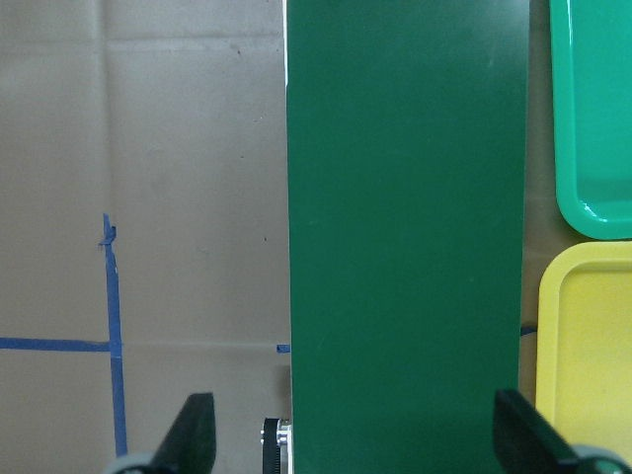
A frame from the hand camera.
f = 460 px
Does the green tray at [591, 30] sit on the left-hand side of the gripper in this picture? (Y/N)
N
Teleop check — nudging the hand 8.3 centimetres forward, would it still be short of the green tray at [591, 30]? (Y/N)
Y
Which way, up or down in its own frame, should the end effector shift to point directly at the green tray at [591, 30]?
up
